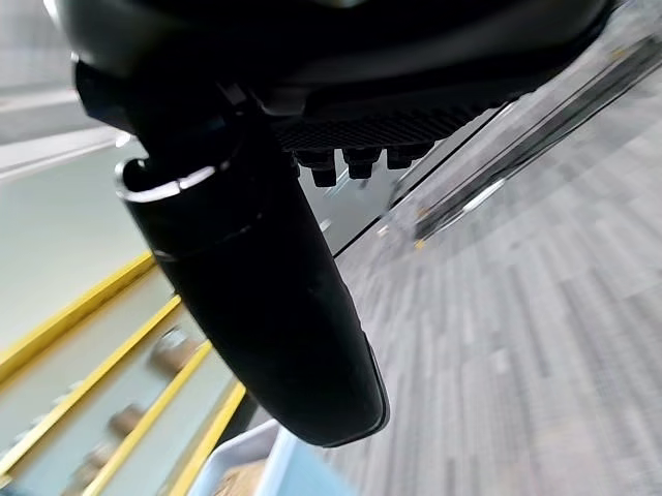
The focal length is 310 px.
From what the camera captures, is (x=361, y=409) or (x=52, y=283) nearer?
(x=361, y=409)

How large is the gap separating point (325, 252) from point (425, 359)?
3.799 ft

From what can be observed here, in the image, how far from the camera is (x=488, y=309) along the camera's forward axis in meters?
1.043

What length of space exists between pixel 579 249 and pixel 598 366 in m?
0.408

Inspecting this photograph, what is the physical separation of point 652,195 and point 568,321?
1.482 ft

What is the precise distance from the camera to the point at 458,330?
1.085 metres

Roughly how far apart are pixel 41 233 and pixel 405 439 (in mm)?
2232

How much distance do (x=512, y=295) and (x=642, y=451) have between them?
1.781 feet

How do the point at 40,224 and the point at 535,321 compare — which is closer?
the point at 535,321

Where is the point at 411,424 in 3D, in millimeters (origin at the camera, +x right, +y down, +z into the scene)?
(249, 510, 945)

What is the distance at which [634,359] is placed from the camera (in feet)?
2.019

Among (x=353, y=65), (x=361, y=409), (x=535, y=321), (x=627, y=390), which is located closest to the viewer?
(x=353, y=65)

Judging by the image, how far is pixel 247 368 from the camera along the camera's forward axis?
0.231ft

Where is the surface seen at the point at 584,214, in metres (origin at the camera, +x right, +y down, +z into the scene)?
(0.833, -0.134, 1.015)

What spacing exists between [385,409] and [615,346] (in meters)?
0.834

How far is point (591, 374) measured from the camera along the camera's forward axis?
658 millimetres

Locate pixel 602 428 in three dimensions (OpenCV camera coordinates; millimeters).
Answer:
(510, 322, 574)

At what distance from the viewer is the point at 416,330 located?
1.287 metres

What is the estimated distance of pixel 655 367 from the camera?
577 mm

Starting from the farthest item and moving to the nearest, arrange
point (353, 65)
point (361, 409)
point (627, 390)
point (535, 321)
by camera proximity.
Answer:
point (535, 321)
point (627, 390)
point (361, 409)
point (353, 65)

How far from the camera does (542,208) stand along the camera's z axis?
3.993 feet

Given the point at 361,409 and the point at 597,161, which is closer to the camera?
the point at 361,409

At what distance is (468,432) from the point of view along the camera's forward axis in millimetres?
782
